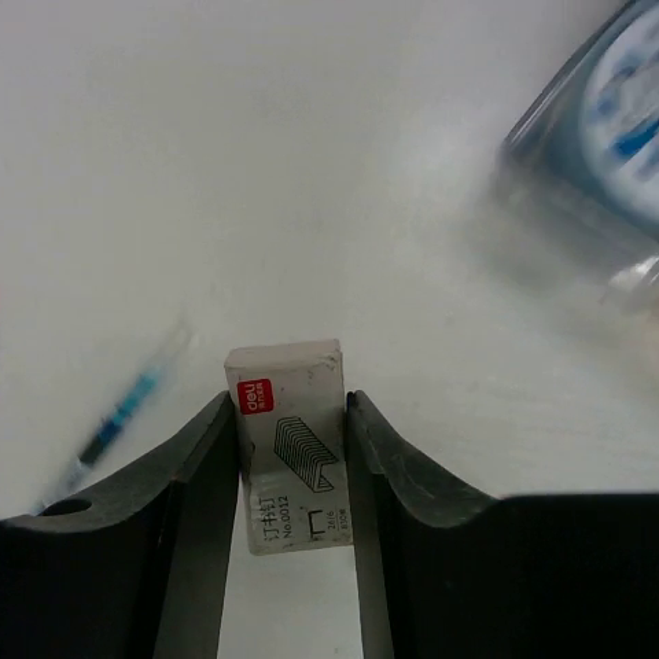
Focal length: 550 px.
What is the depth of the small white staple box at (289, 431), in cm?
14.2
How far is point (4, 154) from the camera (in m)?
0.256
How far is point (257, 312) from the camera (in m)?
0.239
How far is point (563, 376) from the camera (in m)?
0.219
